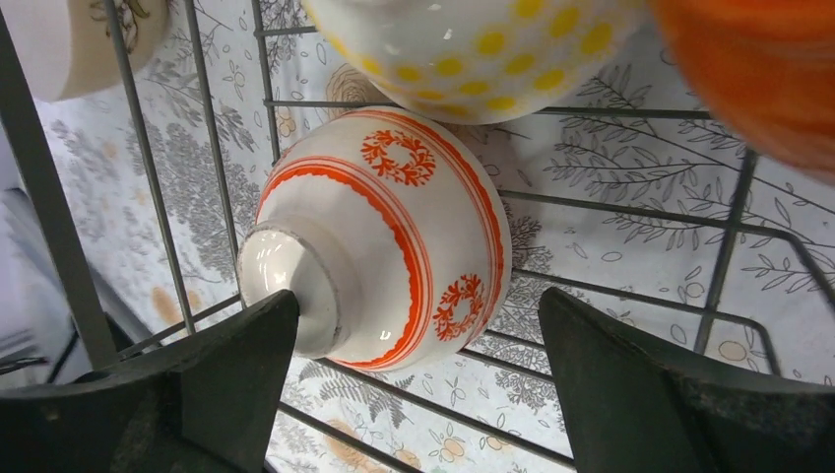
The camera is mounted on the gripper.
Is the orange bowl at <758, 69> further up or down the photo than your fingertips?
Up.
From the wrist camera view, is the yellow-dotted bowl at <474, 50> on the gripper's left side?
nope
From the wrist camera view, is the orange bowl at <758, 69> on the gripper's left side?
nope
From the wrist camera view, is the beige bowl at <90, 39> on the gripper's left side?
yep
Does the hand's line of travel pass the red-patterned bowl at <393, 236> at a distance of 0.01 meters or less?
nope
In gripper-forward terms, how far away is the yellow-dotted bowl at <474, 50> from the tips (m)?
0.020 meters forward.
